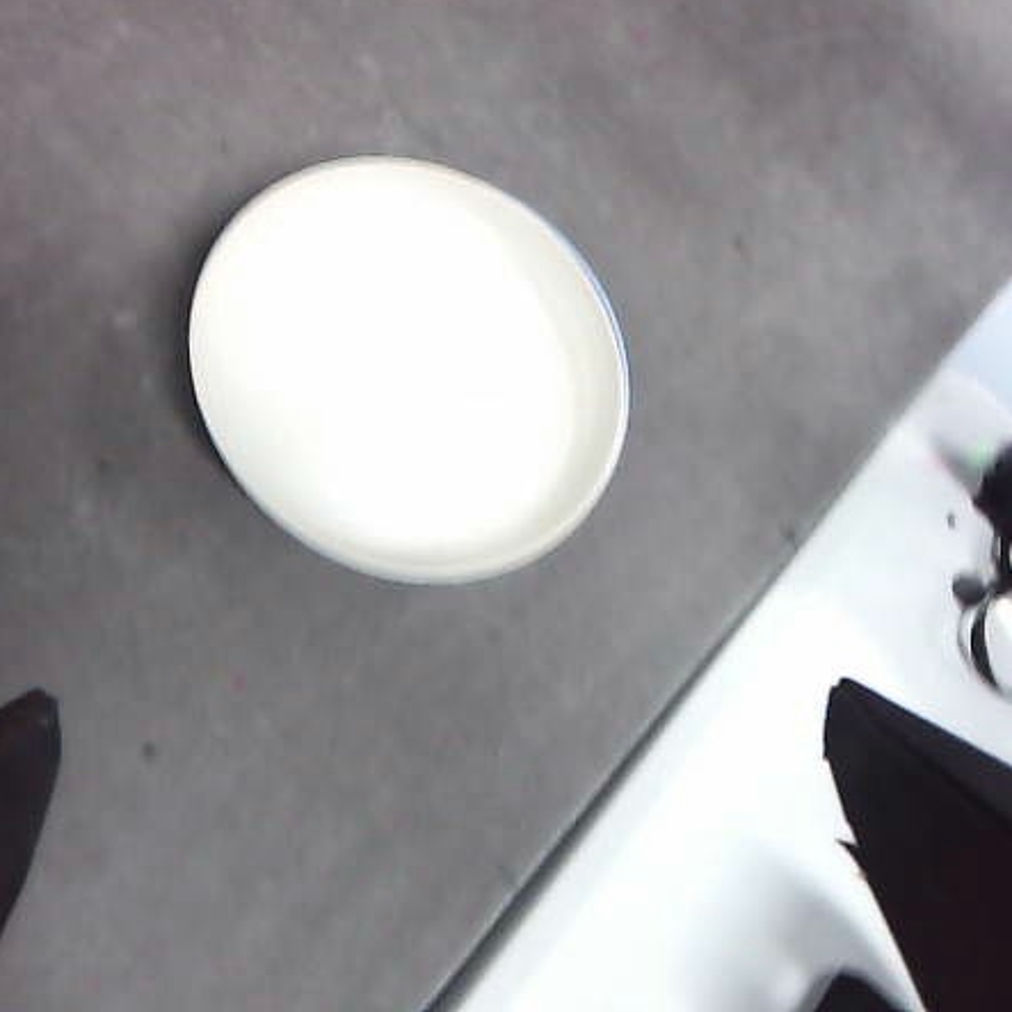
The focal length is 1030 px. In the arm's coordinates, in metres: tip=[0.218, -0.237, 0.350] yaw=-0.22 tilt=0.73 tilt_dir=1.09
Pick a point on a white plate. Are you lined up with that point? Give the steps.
White plate: at (412, 366)
Where the gripper would land if lowered vertically: (276, 802)
Offset right in the image ≈ 0.052 m
Offset up in the image ≈ 0.194 m
Image right, in the arm's axes = (cos(yaw), sin(yaw)) = (cos(-0.22), sin(-0.22)) = (0.976, -0.218)
Image up, in the arm's axes = (-sin(yaw), cos(yaw)) = (0.218, 0.976)
Move = offset right × image right + offset up × image up = 0.052 × (0.976, -0.218) + 0.194 × (0.218, 0.976) = (0.093, 0.178) m
Goal = tip + move = (0.218, -0.237) + (0.093, 0.178) = (0.311, -0.059) m
Distance to move = √(0.093² + 0.178²) = 0.201 m
Lined up (within 0.02 m)? 0.201 ≥ 0.02, so no
